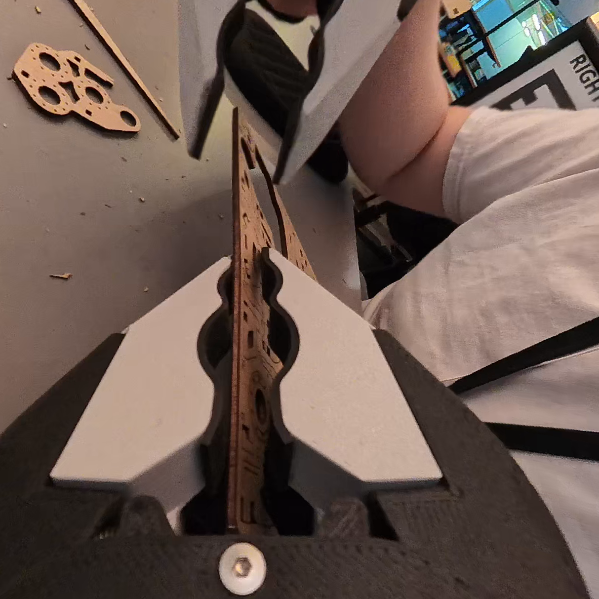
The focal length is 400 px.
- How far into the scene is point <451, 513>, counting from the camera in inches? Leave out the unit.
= 2.5
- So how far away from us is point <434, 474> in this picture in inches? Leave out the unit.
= 2.7
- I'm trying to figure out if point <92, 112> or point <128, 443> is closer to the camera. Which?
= point <128, 443>
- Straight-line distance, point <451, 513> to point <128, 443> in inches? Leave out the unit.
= 2.1
